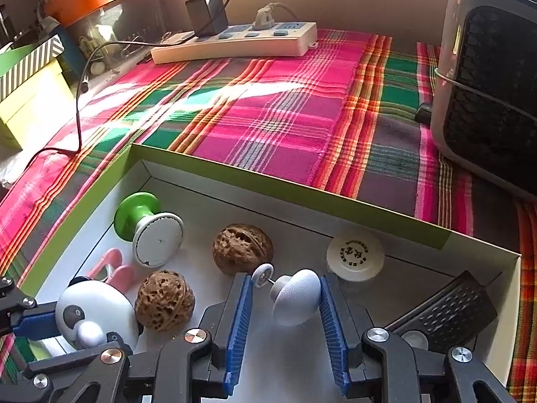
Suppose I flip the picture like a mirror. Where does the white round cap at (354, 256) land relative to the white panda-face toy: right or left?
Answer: Left.
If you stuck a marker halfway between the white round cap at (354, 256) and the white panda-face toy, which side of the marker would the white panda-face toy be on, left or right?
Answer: Left.
